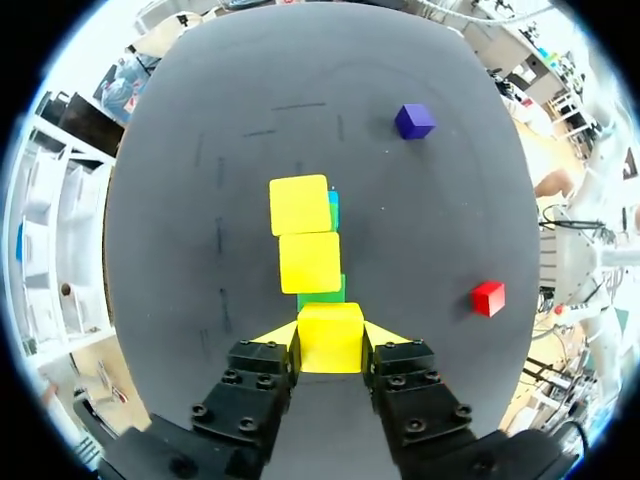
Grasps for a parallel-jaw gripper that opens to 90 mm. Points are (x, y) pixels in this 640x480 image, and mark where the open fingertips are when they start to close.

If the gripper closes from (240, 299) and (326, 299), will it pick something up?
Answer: No

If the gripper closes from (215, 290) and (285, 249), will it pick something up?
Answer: No

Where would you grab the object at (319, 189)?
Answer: [[265, 242], [348, 234]]

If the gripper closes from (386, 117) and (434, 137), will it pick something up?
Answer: Yes

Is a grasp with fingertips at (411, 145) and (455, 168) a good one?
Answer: No

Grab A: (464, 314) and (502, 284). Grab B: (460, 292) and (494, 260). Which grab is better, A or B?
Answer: A

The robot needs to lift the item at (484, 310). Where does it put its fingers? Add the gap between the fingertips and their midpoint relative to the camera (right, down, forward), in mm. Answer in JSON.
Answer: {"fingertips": [[466, 310], [499, 279]], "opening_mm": 68, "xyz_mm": [186, 60, 198]}

